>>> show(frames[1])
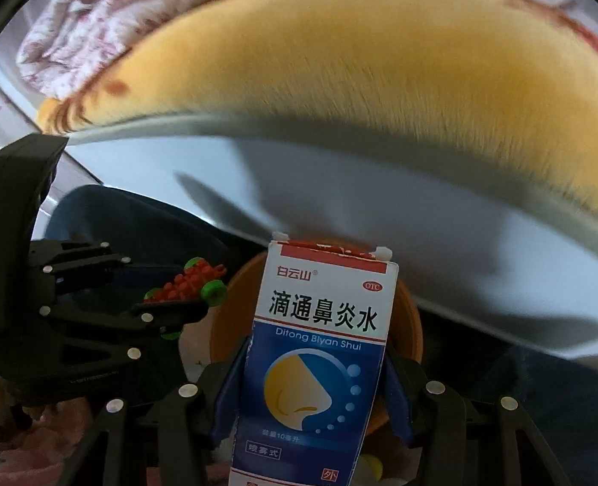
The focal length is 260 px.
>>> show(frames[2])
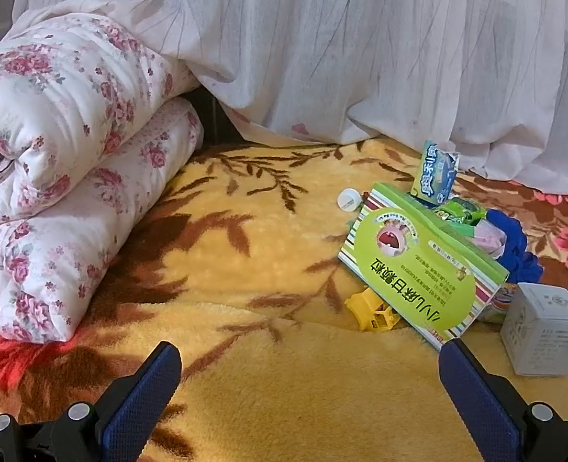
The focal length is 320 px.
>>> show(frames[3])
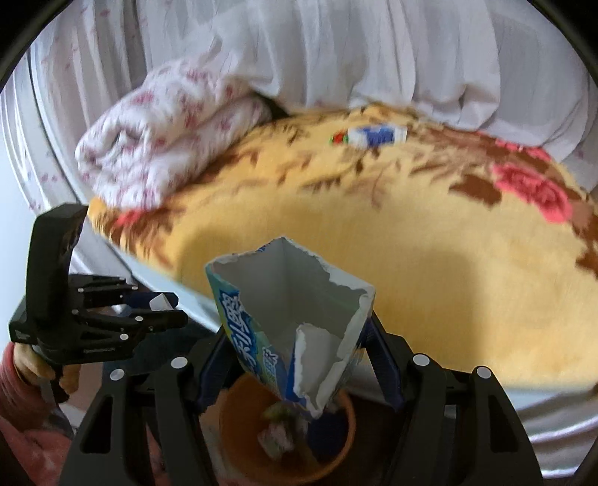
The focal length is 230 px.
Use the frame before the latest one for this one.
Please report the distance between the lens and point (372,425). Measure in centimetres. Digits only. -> 18.2
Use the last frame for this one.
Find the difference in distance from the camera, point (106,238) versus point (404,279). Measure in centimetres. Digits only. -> 27.2
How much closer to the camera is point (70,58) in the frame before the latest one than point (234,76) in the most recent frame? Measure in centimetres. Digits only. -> 22.9
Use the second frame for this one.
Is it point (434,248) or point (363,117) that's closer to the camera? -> point (434,248)
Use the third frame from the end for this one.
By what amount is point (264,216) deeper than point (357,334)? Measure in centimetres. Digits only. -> 31.3
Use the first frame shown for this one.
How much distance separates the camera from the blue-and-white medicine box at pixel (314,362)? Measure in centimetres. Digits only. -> 8.9
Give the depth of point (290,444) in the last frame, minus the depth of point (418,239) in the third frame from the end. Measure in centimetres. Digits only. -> 9.5
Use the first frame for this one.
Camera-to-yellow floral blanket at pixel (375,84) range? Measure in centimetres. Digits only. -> 9.4
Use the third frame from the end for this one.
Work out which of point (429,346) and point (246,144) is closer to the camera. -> point (246,144)
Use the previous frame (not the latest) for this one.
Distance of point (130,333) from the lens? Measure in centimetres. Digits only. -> 25.4
